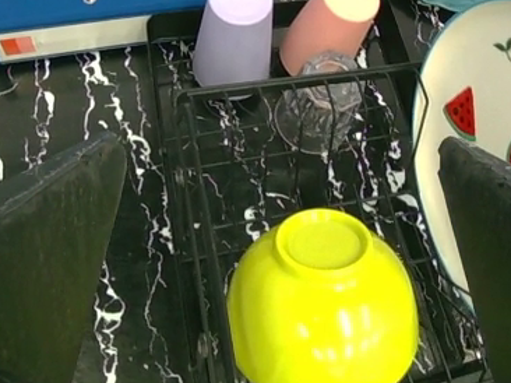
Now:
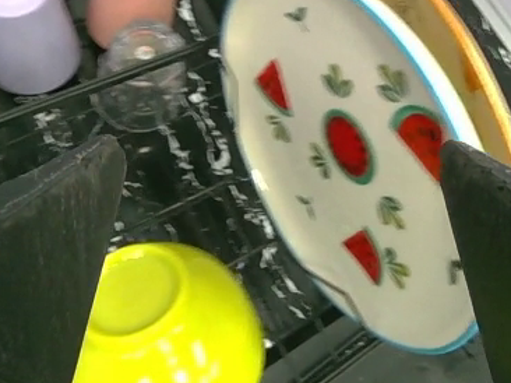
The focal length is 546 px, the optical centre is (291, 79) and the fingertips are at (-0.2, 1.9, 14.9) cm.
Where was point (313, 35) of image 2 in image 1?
out of view
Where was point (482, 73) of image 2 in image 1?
out of view
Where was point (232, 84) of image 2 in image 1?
[421, 110]
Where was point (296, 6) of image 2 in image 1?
[507, 36]
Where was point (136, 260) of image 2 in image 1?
[327, 221]
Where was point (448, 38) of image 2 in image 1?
out of view
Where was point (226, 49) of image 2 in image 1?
[425, 75]
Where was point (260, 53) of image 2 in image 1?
[457, 81]
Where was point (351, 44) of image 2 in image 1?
out of view
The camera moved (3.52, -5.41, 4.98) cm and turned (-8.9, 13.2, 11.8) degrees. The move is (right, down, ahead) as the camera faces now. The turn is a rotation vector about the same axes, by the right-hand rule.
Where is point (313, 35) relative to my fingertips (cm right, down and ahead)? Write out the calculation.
Same point in image 1: out of view, so can't triangulate
Depth ~ 27.1 cm
Right of the camera = (x - centre x) * depth / focal length = (313 - 291) * 27.1 / 546 = 1.1 cm
Down from the camera = (y - centre y) * depth / focal length = (35 - 79) * 27.1 / 546 = -2.2 cm
From the fingertips = (right, down, depth) - fingertips = (1.1, -2.2, 27.1) - (-0.2, 1.9, 14.9) = (1.3, -4.1, 12.2) cm
Between the fingers? no
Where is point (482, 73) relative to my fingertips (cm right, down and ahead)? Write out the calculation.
Same point in image 1: out of view, so can't triangulate
Depth ~ 21.0 cm
Right of the camera = (x - centre x) * depth / focal length = (482 - 291) * 21.0 / 546 = 7.3 cm
Down from the camera = (y - centre y) * depth / focal length = (73 - 79) * 21.0 / 546 = -0.2 cm
From the fingertips = (right, down, depth) - fingertips = (7.3, -0.2, 21.0) - (-0.2, 1.9, 14.9) = (7.5, -2.1, 6.1) cm
Between the fingers? no
